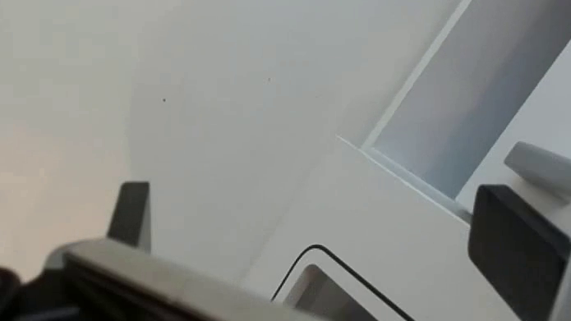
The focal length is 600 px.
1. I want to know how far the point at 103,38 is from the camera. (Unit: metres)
Its depth is about 0.390 m.
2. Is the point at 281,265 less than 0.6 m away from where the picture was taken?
yes
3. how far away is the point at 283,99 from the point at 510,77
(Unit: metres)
About 0.155 m.
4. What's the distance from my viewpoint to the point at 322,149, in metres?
The camera is 0.474 m from the point at 322,149.
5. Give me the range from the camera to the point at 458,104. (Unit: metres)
Looks like 0.428 m.
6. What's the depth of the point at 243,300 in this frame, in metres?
Looks like 0.093 m.
